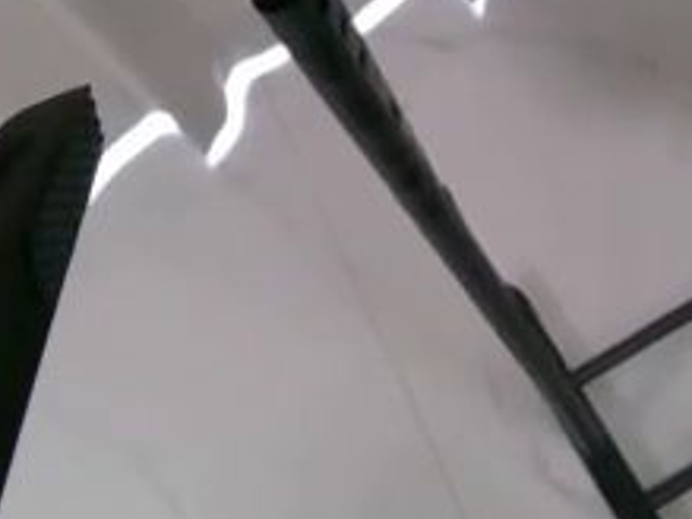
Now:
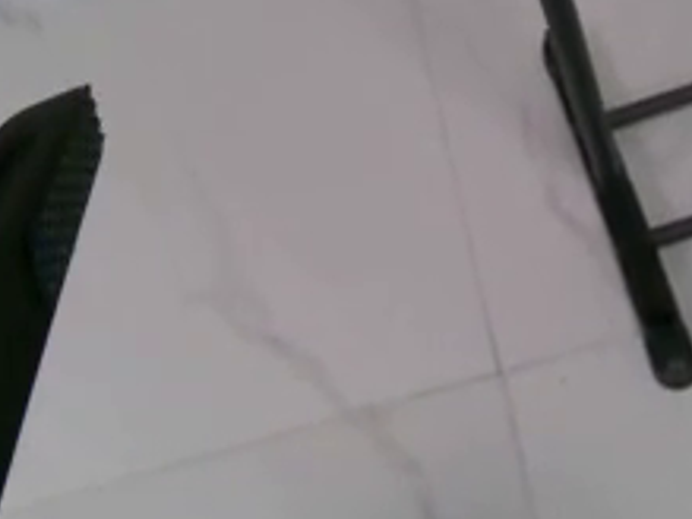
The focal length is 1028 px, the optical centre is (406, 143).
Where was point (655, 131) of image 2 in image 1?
[623, 376]
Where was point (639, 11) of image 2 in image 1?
[575, 245]
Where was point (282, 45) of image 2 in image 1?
[227, 337]
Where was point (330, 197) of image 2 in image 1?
[317, 503]
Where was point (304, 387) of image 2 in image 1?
out of view
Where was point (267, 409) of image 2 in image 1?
out of view
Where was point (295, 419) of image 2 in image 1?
out of view
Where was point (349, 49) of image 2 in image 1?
[296, 331]
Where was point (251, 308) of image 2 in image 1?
out of view
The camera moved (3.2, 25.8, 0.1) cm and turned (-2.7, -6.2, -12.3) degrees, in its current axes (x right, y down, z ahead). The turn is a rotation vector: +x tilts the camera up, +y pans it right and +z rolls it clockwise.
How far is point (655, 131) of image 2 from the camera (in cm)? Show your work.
Match in image 1: (623, 376)
Lens distortion: small
With the camera's turn undone = (623, 376) rotated by (2.7, 6.2, 12.3) degrees = (687, 385)
Shift in y = 385 - 131 = 254 px
Pixels from centre = 385 - 143 = 242 px
Depth = (focal length × move down - pixels from centre × move ahead) / shift = (1028 × 25.8 - 242 × 0.1) / 254 = (26522.4 - 24.2) / 254 = 26498.2 / 254 = 104.3 cm
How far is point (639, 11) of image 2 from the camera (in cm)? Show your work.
Match in image 1: (575, 245)
Lens distortion: small
With the camera's turn undone = (575, 245) rotated by (2.7, 6.2, 12.3) degrees = (669, 245)
Shift in y = 245 - 11 = 234 px
Pixels from centre = 245 - 143 = 102 px
Depth = (focal length × move down - pixels from centre × move ahead) / shift = (1028 × 25.8 - 102 × 0.1) / 234 = (26522.4 - 10.2) / 234 = 26512.2 / 234 = 113.3 cm
